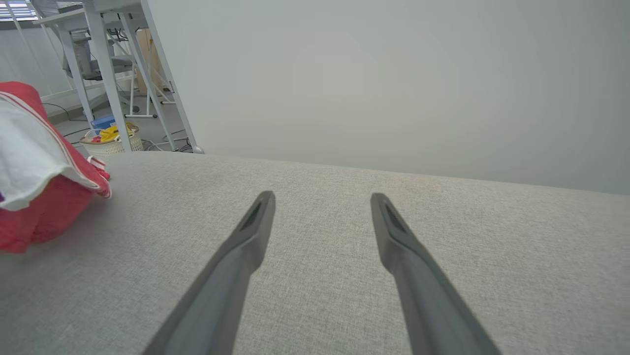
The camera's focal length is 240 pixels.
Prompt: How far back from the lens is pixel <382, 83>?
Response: 50.2 centimetres

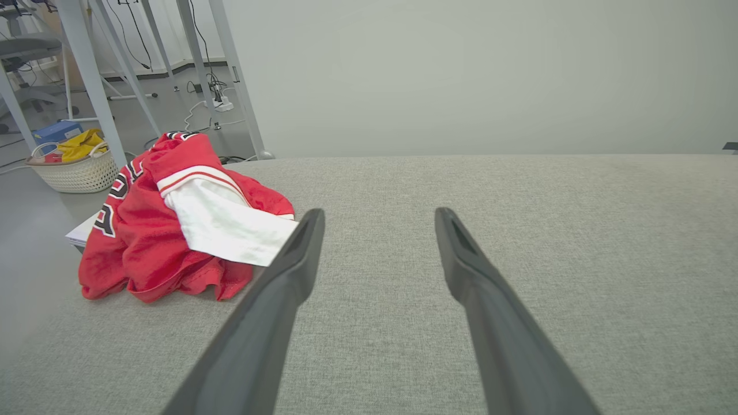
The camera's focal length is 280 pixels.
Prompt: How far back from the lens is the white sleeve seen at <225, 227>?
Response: 23.8 centimetres

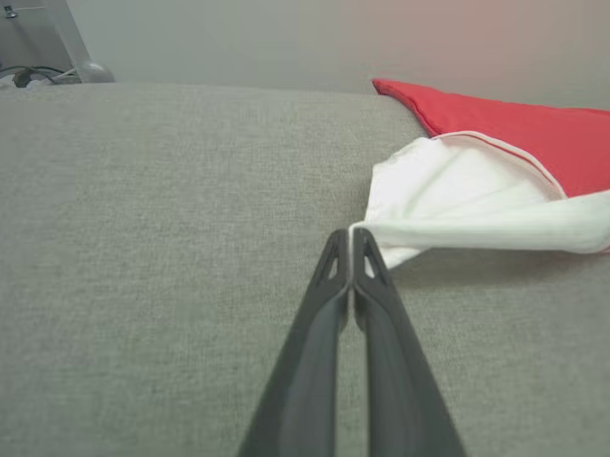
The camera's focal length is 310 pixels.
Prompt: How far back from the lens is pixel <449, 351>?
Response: 13.6 centimetres

